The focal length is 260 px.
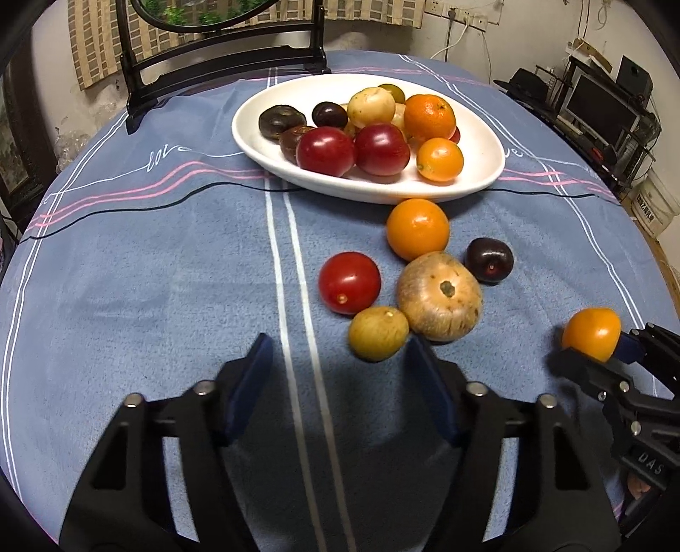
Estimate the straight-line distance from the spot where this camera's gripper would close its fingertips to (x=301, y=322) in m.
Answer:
0.021

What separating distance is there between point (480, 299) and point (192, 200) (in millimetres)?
201

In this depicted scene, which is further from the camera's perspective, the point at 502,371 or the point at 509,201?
the point at 509,201

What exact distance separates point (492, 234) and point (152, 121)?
0.472m

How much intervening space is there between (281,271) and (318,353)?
0.052 meters

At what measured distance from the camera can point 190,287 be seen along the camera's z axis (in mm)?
136

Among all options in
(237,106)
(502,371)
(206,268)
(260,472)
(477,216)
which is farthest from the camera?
(237,106)

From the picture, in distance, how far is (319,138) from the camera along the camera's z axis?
151mm

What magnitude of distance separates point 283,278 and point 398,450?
0.356ft

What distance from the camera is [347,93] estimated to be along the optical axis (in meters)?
0.272

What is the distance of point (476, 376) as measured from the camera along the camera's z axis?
11.6cm

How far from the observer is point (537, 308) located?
0.452 feet

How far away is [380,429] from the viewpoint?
0.103 meters

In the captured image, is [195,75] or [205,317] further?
[195,75]

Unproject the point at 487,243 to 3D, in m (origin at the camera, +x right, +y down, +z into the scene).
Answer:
(0.089, -0.015, 0.139)

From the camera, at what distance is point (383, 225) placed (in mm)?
172

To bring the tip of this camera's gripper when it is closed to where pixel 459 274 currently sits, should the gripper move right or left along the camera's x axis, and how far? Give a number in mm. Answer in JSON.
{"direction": "right", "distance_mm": 59}

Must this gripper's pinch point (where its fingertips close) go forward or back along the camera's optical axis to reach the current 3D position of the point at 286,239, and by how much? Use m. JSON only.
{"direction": "forward", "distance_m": 0.022}

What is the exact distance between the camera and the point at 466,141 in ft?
0.756

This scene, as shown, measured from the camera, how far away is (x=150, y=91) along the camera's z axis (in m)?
0.291

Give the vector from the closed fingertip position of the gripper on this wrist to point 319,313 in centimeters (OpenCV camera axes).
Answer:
(-1.0, -1.2, 0.4)

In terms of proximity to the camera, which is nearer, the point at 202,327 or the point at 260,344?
the point at 260,344

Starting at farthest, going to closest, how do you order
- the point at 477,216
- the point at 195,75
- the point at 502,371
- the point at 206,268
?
the point at 195,75
the point at 477,216
the point at 206,268
the point at 502,371

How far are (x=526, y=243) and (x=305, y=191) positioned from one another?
176 millimetres

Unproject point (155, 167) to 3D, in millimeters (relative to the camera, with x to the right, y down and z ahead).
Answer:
(-184, -102, 198)

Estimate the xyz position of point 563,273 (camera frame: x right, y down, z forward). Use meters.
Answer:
(0.180, 0.003, 0.153)
